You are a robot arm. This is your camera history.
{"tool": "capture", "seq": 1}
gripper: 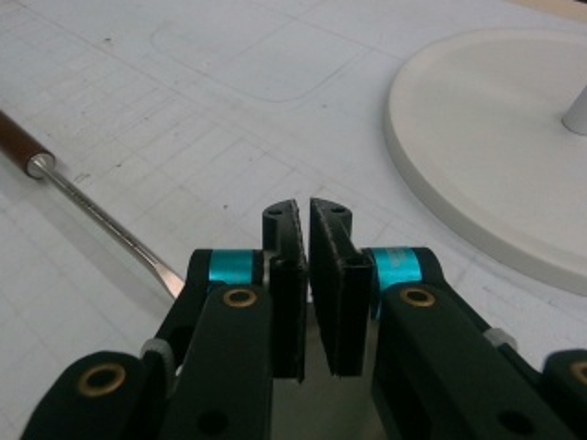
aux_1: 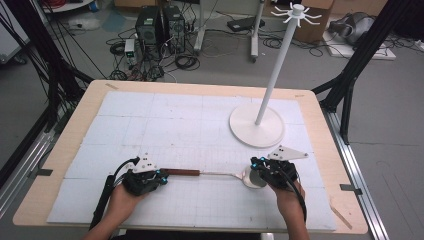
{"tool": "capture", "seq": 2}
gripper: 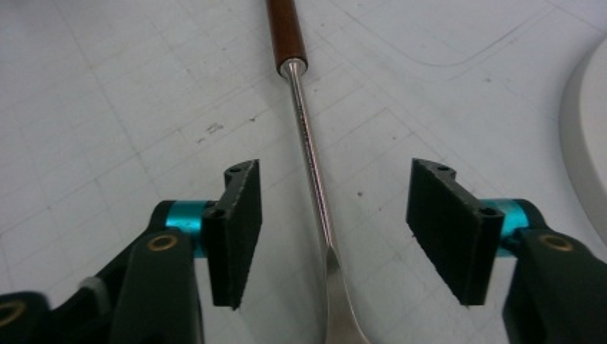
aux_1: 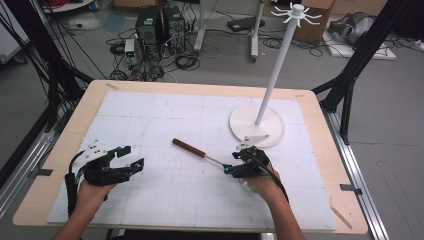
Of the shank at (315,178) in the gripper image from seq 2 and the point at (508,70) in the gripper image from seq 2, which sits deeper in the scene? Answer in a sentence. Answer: That's the point at (508,70) in the gripper image from seq 2.
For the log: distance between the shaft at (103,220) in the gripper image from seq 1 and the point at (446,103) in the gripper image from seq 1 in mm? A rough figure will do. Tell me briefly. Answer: Around 199 mm, point to point.
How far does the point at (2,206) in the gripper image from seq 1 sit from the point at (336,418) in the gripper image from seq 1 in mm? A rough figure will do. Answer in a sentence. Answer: I'd say 191 mm.
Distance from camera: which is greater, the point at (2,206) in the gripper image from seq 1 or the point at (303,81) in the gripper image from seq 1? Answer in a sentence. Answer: The point at (303,81) in the gripper image from seq 1 is the farther one.
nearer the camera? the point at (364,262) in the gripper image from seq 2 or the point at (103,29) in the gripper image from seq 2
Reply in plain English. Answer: The point at (364,262) in the gripper image from seq 2, I think.
